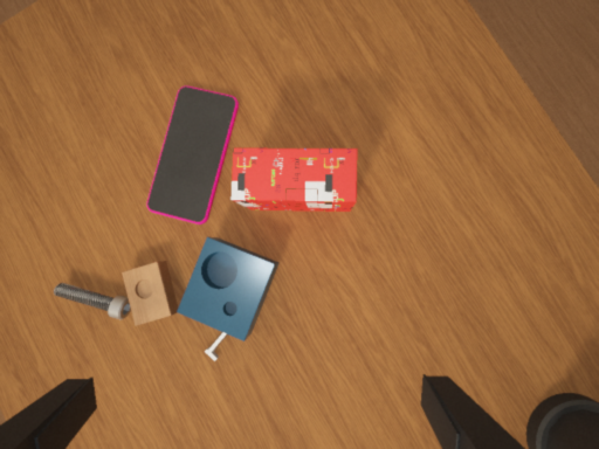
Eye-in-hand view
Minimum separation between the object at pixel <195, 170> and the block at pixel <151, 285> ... 0.050 m
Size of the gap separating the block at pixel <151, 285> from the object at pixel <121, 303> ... 0.005 m
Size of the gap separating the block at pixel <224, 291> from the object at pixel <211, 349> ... 0.005 m
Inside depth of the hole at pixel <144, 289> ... 0.005 m
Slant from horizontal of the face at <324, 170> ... 0 degrees
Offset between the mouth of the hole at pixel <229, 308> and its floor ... 0.009 m
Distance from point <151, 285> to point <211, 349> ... 0.096 m
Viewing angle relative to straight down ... 6 degrees
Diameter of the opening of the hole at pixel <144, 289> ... 0.021 m
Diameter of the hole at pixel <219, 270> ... 0.038 m
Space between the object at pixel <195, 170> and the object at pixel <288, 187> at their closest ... 0.035 m
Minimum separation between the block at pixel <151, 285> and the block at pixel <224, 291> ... 0.013 m
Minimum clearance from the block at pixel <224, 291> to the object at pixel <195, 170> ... 0.022 m
